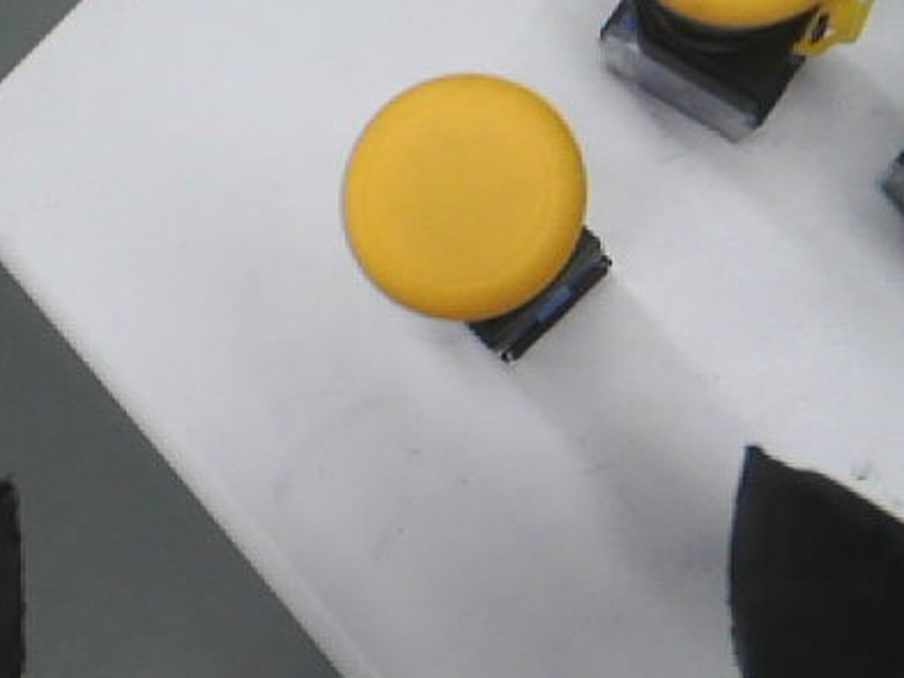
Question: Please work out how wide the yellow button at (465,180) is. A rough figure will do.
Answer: 37 millimetres

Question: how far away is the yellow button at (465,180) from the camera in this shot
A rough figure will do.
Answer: 172 millimetres

